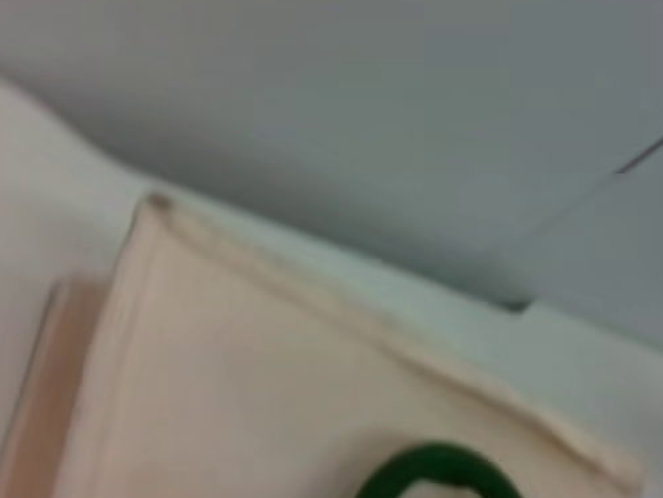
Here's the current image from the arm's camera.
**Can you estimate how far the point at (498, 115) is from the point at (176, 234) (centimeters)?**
I get 25 centimeters.

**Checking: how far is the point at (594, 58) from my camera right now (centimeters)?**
Roughly 42 centimeters.

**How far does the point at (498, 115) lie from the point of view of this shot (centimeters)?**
43 centimeters or so.

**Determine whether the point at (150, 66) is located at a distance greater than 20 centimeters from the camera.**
yes

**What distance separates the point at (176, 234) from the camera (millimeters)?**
The point at (176, 234) sits about 232 millimeters away.

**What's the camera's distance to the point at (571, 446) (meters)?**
Its depth is about 0.32 meters.

